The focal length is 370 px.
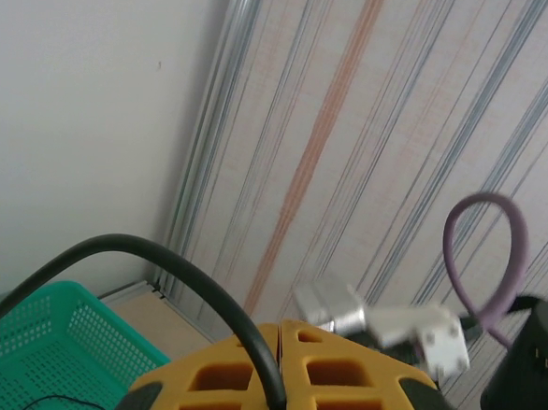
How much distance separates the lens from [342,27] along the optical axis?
0.636 meters

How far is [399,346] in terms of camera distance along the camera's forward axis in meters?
0.152

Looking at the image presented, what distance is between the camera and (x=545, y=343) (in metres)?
0.145

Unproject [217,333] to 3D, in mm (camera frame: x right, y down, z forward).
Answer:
(-138, 316, 891)

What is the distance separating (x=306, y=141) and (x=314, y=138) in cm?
1.9

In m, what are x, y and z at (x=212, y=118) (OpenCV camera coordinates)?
(-0.134, -0.191, 0.800)

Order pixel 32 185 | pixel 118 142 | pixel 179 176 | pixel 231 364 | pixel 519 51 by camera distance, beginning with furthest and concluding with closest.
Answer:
pixel 179 176 > pixel 118 142 > pixel 32 185 > pixel 519 51 > pixel 231 364

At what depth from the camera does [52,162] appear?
624 millimetres

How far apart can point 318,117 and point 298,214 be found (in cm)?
19.7

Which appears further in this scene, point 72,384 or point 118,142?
point 118,142

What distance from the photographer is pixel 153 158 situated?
2.680ft

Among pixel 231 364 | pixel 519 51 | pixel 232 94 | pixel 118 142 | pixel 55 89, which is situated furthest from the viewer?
pixel 232 94

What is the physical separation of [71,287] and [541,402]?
743mm

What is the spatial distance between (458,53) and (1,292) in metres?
0.893

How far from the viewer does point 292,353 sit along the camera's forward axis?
0.238 ft

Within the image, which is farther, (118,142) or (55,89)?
(118,142)

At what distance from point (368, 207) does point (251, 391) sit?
25.04 inches

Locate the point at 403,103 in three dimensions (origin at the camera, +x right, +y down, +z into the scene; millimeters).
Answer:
(218, -171, 610)

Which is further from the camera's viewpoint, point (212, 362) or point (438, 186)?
point (438, 186)

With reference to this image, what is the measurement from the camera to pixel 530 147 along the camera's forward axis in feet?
1.744

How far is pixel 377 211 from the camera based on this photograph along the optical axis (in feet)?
2.178

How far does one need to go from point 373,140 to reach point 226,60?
0.346 m

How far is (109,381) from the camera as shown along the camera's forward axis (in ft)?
2.146
